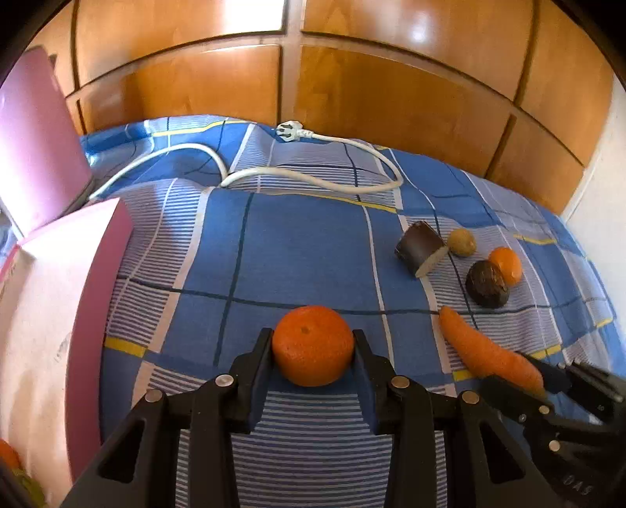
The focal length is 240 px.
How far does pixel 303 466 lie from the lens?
0.082m

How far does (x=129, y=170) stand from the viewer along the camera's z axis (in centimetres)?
21.6

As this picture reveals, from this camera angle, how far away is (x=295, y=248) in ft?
0.523

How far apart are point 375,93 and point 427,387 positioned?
1.132 feet

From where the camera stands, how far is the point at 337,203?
19.4 cm

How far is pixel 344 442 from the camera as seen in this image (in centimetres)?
9.2

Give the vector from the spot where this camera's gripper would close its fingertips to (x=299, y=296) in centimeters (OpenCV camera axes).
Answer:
(-0.6, -2.0, 1.1)

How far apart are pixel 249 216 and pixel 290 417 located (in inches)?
5.18

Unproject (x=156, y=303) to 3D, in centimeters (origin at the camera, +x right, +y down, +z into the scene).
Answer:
(-9.5, 2.0, 12.5)

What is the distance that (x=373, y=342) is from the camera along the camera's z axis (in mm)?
129

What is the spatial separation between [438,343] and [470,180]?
0.953 feet

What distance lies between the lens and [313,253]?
16.1 cm

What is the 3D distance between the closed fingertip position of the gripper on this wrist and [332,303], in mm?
24

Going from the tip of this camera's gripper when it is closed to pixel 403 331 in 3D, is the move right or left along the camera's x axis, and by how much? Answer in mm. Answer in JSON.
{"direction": "right", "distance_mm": 57}

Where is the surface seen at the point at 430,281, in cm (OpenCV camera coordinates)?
(9.0, 0.8, 16.4)

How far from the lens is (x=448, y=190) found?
0.813 ft

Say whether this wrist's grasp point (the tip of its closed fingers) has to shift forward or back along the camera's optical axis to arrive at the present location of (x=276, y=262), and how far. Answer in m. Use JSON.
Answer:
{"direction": "forward", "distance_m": 0.021}

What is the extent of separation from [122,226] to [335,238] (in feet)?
0.539

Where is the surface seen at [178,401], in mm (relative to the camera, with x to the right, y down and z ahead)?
(-49, 48, 69)

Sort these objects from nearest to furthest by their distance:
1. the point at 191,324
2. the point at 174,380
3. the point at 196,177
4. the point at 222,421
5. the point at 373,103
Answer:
the point at 222,421
the point at 174,380
the point at 191,324
the point at 196,177
the point at 373,103

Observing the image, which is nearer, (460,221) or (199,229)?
(199,229)

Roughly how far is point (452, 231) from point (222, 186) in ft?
0.658

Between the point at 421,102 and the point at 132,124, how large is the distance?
0.434 meters

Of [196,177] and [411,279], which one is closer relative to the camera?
[411,279]

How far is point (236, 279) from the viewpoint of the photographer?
0.143 m

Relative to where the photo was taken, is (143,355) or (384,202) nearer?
(143,355)

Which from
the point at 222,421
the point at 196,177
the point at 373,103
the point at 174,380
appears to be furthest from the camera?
the point at 373,103
